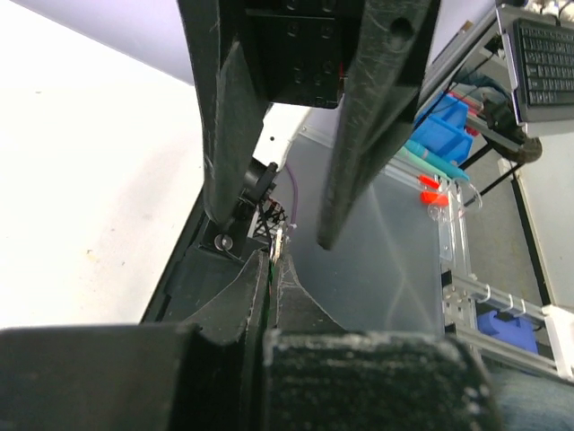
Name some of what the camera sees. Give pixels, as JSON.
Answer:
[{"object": "blue crate", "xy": [446, 121]}, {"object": "silver key", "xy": [277, 242]}]

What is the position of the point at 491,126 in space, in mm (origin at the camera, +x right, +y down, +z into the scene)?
(728, -330, 1235)

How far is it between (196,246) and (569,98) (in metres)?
0.643

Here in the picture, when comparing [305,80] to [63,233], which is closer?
[305,80]

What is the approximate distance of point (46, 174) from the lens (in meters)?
0.535

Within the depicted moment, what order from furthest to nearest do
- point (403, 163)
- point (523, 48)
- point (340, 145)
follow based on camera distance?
point (403, 163), point (523, 48), point (340, 145)

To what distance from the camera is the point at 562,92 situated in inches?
21.43

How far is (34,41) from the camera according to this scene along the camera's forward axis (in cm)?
64.6

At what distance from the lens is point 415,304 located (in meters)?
0.696

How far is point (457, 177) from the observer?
953 millimetres

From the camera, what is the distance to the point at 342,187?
140 mm

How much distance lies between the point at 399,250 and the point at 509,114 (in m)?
0.846

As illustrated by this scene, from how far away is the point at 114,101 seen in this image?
649 millimetres

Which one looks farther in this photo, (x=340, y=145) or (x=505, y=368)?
(x=505, y=368)

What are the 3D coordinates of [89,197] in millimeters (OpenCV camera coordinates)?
(-303, -33, 542)

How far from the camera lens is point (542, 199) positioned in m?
2.387

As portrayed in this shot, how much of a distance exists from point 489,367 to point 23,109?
99.8 centimetres

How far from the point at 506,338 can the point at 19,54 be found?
1081 mm
